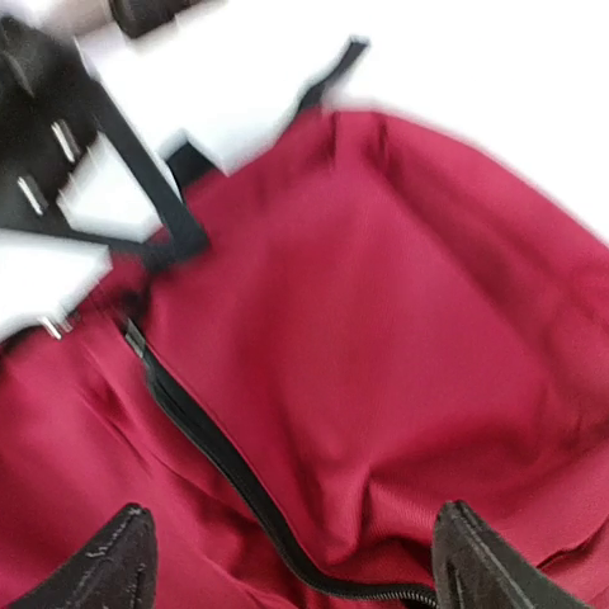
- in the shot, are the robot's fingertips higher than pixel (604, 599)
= yes
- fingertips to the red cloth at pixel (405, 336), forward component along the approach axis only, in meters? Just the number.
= 0.107
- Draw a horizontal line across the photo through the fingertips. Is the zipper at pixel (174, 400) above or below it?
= above
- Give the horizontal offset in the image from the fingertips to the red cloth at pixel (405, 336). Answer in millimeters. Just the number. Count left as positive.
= -46
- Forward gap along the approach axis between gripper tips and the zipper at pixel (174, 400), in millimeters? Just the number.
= 72
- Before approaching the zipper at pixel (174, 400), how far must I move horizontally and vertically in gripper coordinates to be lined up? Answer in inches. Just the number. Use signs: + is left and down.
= [2.1, 0.8]
